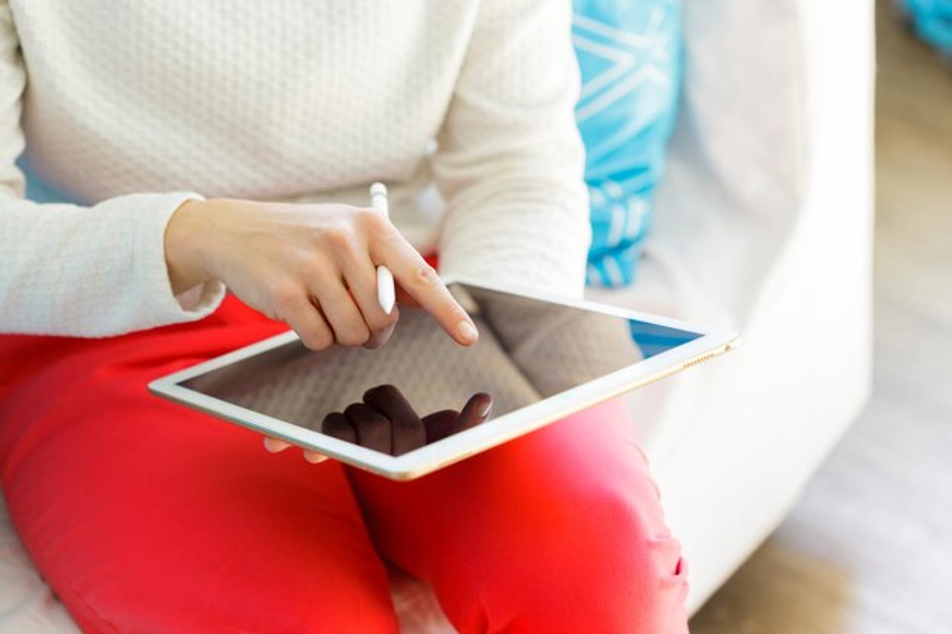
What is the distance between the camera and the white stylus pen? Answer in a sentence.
The white stylus pen sits about 103.1 cm away.

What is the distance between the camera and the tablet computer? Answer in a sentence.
The tablet computer sits about 105.9 cm away.

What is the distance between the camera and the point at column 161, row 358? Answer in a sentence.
The point at column 161, row 358 sits about 116.6 cm away.

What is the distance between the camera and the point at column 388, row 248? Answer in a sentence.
The point at column 388, row 248 sits about 103.1 cm away.

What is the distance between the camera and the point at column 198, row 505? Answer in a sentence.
The point at column 198, row 505 sits about 106.6 cm away.

